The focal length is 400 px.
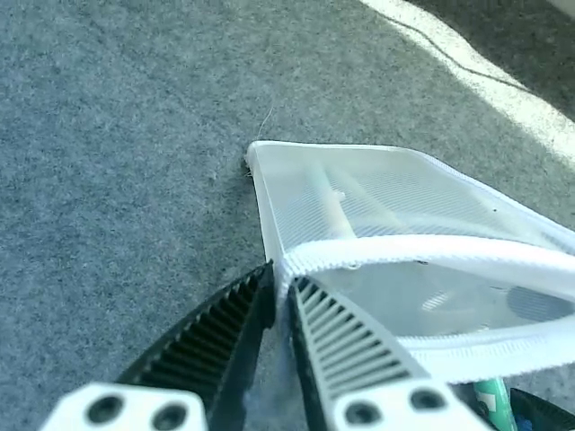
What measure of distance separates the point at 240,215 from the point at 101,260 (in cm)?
10.2

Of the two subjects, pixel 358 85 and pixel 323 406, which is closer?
pixel 323 406

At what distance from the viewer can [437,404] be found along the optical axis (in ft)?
0.253

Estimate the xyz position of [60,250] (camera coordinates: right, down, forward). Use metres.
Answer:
(-0.159, 0.023, 0.284)

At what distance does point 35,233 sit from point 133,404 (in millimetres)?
259

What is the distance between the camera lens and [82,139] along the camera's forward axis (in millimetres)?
306

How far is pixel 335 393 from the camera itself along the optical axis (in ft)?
0.269

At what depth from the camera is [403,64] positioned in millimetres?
351

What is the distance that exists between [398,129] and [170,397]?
0.301 metres

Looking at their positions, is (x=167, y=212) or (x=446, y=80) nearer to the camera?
(x=167, y=212)

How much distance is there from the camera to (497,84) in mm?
355

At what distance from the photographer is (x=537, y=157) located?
0.339 meters

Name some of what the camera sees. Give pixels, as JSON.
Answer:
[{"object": "white mesh pouch", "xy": [385, 207]}]

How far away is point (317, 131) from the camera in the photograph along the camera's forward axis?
1.072ft

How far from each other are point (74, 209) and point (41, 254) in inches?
1.46

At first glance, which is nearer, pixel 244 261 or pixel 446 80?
pixel 244 261

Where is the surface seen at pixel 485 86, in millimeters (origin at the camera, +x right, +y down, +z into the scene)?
(171, -113, 353)

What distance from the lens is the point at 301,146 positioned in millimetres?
313
